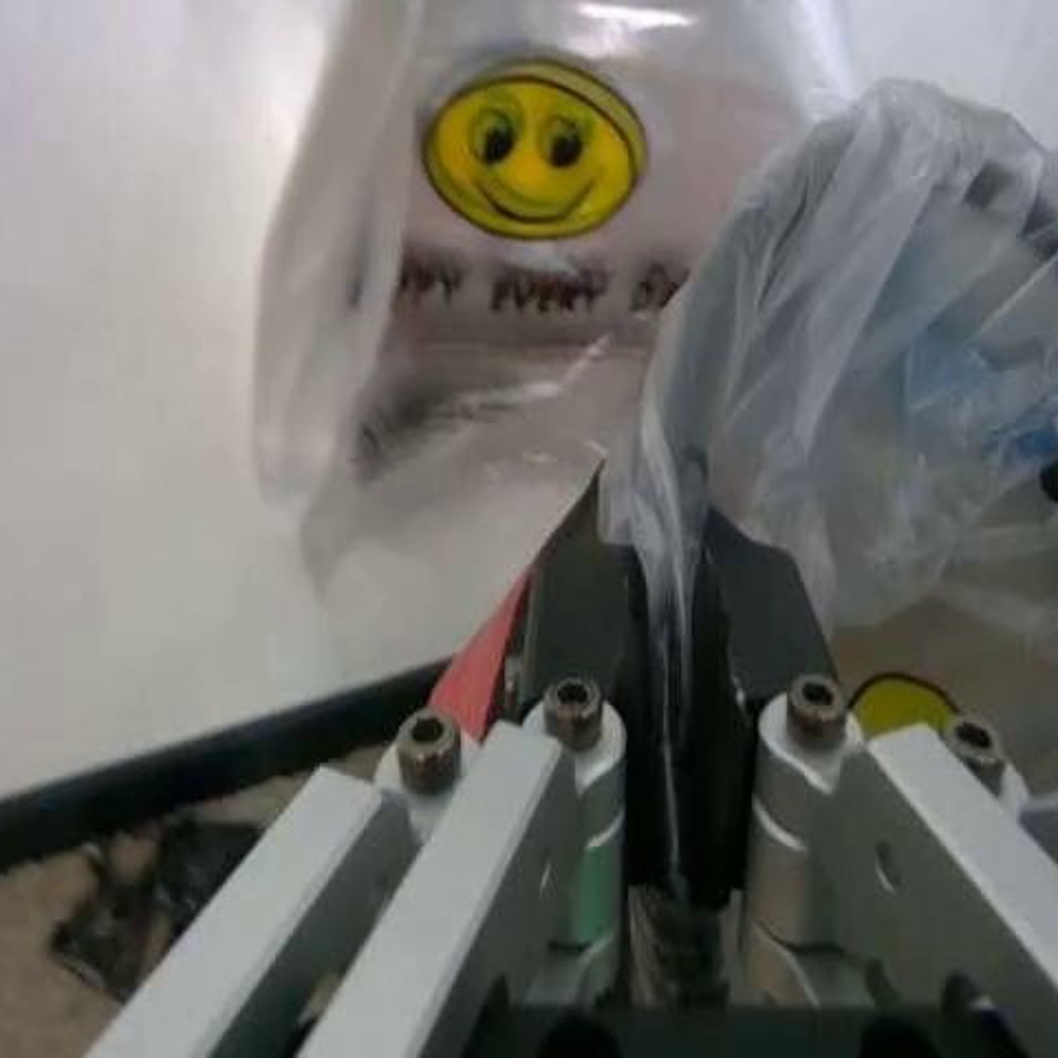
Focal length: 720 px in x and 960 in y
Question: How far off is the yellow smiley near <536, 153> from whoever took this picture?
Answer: 36.7cm.

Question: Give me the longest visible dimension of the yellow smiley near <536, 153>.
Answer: 11.2cm.

